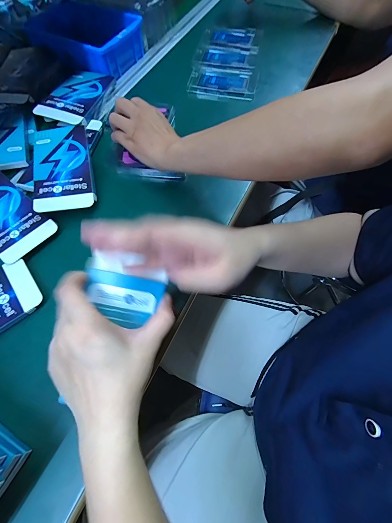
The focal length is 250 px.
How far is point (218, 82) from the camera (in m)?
0.491
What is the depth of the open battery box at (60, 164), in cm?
37.3
